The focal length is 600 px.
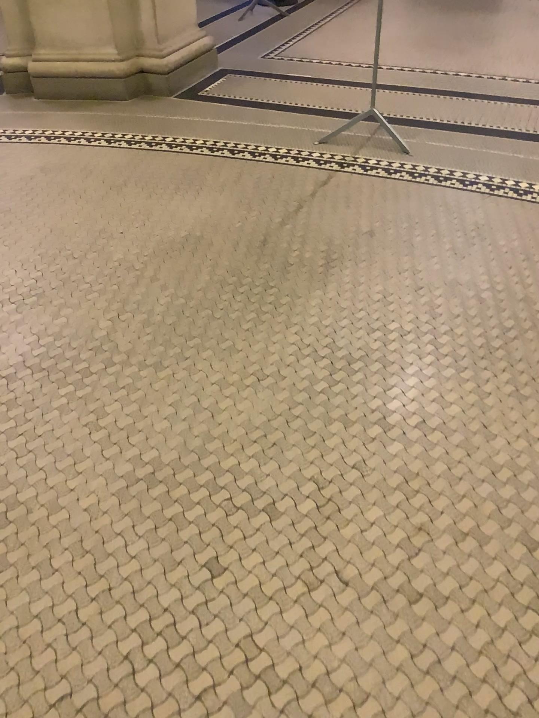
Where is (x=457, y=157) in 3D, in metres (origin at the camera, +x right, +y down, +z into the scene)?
(1.01, -1.04, 3.18)

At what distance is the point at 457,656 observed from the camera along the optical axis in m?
1.22

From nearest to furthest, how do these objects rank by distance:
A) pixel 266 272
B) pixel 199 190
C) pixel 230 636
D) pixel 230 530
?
pixel 230 636 < pixel 230 530 < pixel 266 272 < pixel 199 190

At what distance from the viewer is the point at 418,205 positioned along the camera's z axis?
9.06 feet

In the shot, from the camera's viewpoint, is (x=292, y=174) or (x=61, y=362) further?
(x=292, y=174)

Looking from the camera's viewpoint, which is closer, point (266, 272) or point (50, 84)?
point (266, 272)

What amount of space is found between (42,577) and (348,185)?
225 centimetres

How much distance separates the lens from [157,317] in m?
2.13

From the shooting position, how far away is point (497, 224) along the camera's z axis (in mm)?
2602

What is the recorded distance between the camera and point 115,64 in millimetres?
3914

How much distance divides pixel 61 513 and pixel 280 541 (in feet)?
1.84

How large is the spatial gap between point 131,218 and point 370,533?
6.10 feet

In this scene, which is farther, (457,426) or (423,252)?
(423,252)

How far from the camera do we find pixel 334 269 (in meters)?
2.35

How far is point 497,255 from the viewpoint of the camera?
94.7 inches

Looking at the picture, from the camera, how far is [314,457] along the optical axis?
163cm

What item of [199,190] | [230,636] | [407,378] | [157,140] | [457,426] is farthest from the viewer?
[157,140]

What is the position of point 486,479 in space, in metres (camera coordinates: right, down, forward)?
(0.57, 0.34, 1.56)

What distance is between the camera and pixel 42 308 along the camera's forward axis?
2203 millimetres

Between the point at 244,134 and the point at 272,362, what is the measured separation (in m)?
2.05

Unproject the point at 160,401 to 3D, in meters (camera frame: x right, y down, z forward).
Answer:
(-0.33, 0.15, 1.80)

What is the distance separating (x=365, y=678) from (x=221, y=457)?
658mm

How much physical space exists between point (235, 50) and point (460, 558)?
4700 mm
